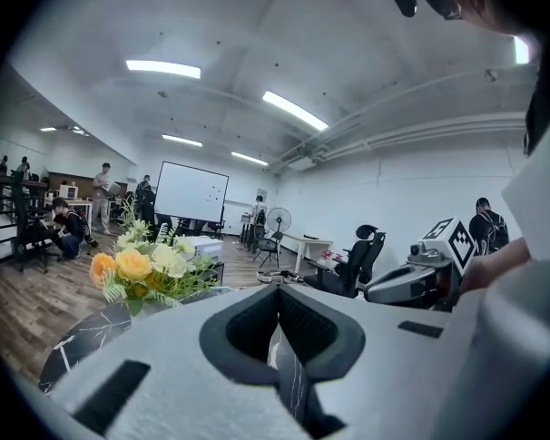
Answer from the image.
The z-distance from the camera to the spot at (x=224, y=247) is 381 cm.
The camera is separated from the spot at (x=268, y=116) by 281 cm.
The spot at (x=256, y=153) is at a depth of 452 cm.
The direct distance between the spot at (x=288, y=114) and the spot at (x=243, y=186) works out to 328 cm.
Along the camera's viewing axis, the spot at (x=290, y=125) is 307 cm out.
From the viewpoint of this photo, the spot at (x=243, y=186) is 537 cm away.
